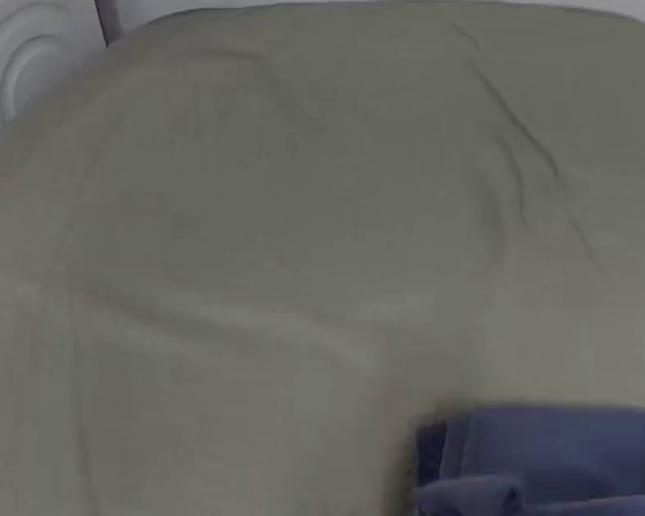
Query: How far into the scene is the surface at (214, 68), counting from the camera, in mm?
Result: The distance from the camera to the surface at (214, 68) is 644 millimetres.
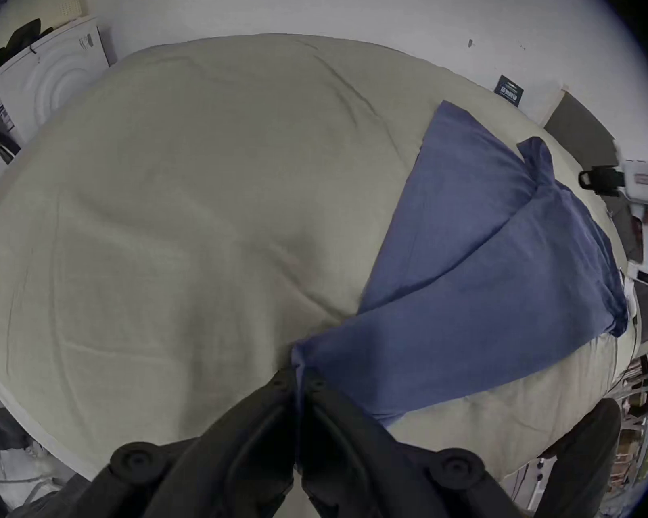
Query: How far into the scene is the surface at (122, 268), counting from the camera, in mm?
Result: The distance from the camera to the surface at (122, 268) is 121 millimetres.
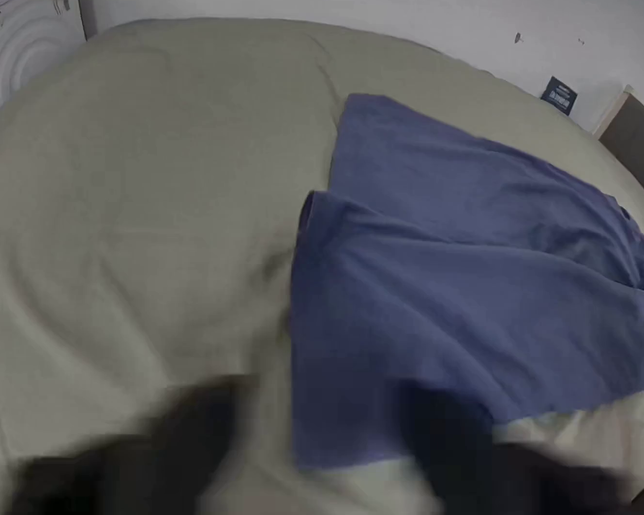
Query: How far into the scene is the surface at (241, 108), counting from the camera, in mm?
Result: The distance from the camera to the surface at (241, 108) is 260 millimetres.
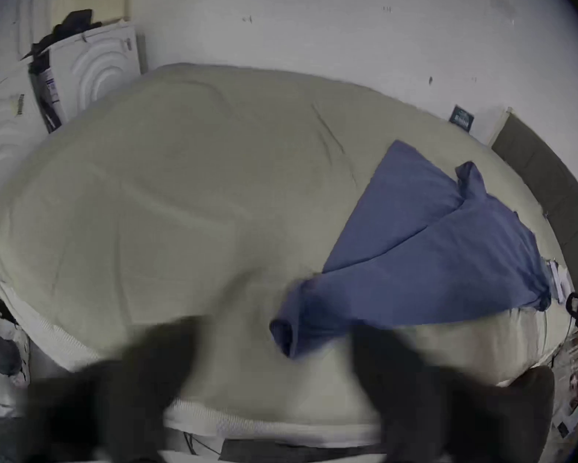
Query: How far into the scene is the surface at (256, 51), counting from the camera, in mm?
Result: The distance from the camera to the surface at (256, 51) is 780 millimetres.
